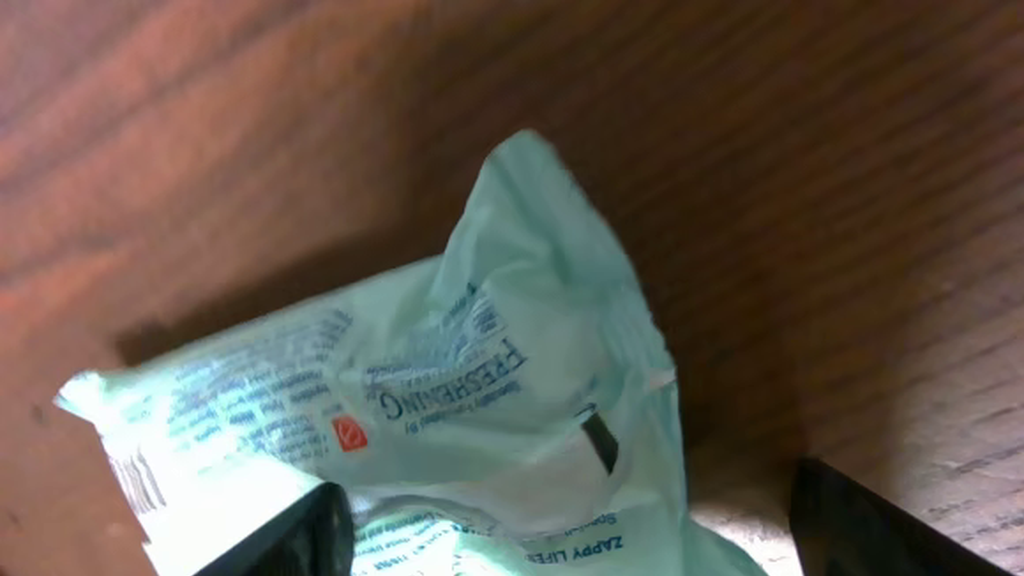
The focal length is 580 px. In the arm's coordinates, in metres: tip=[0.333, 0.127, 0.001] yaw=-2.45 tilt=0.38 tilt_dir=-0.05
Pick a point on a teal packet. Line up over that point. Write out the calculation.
Teal packet: pixel (456, 387)
Where the gripper would land: (558, 525)
Error right in the image ≈ -0.014 m
Error up in the image ≈ 0.025 m
Image right, in the arm's axes = (cos(yaw), sin(yaw)) = (cos(-2.45), sin(-2.45)) = (-0.770, -0.638)
Image up, in the arm's axes = (-sin(yaw), cos(yaw)) = (0.638, -0.770)
Move = error right × image right + error up × image up = -0.014 × (-0.770, -0.638) + 0.025 × (0.638, -0.770) = (0.027, -0.010) m
Target = tip + move = (0.333, 0.127) + (0.027, -0.010) = (0.360, 0.117) m
Distance to move = √(0.027² + (-0.010)²) = 0.029 m
Lined up before the move (within 0.02 m)? 0.029 ≥ 0.02, so no
